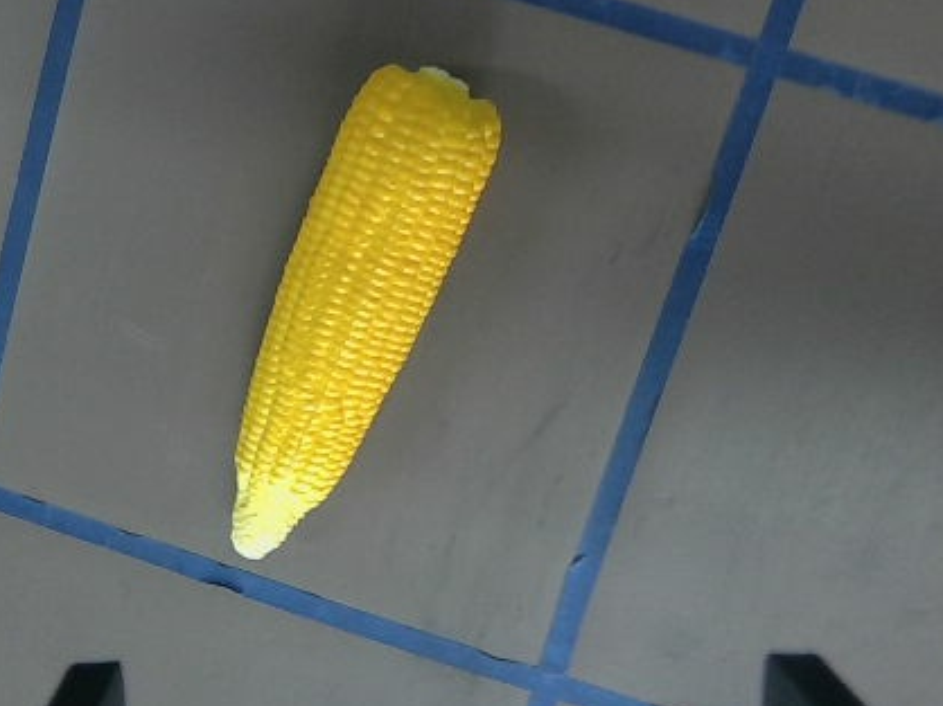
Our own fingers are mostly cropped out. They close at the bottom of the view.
**Question:** In gripper-forward terms, how far away is the corn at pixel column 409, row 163 from the tips?
**Answer:** Estimated 17.2 centimeters.

